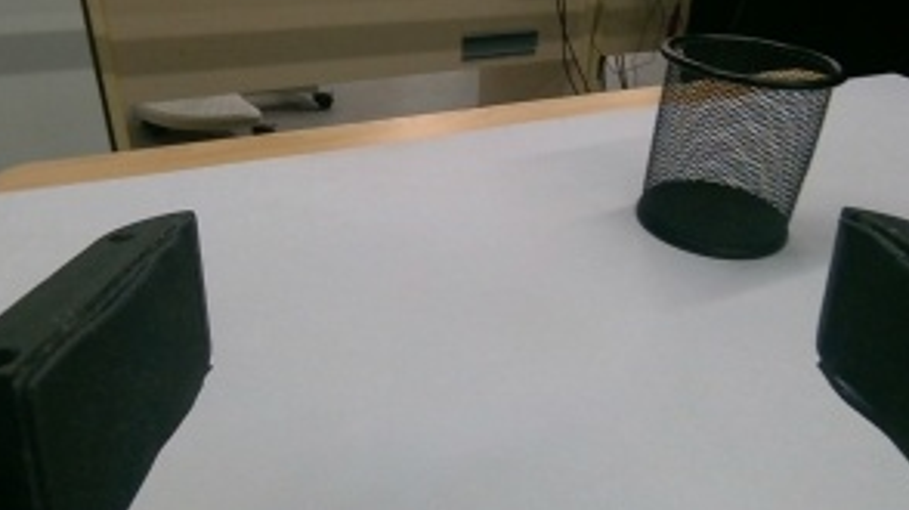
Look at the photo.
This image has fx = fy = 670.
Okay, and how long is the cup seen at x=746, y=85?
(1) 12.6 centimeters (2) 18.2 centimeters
(1) 12.6 centimeters

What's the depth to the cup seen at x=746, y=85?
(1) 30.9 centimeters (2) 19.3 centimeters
(1) 30.9 centimeters

